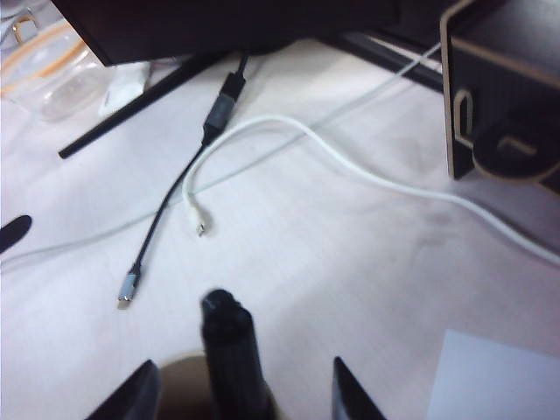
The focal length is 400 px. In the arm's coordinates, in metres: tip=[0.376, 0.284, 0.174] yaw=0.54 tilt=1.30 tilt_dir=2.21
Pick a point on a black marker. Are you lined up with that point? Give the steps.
Black marker: pixel (228, 351)
Where the gripper would land if lowered straight down: below the picture
Error right in the picture: about -0.010 m
Error up in the picture: about 0.007 m
Picture right, in the arm's axes = (cos(yaw), sin(yaw)) = (cos(0.54), sin(0.54)) = (0.858, 0.514)
Picture up, in the arm's axes = (-sin(yaw), cos(yaw)) = (-0.514, 0.858)
Move = error right * picture right + error up * picture up = -0.010 * (0.858, 0.514) + 0.007 * (-0.514, 0.858) = (-0.012, 0.001) m
Goal = tip + move = (0.376, 0.284) + (-0.012, 0.001) = (0.364, 0.285) m
Length of the move = sqrt((-0.012)^2 + 0.001^2) = 0.012 m
Lined up (within 0.02 m)? 0.012 < 0.02, so yes
